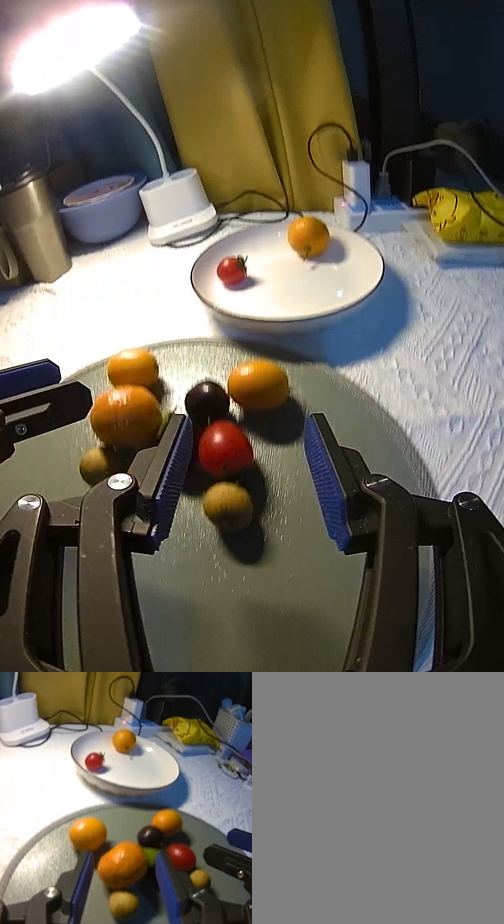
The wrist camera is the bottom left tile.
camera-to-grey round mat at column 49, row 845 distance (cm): 18.6
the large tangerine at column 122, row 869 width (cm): 4.2
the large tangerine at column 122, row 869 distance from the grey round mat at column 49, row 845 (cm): 8.6
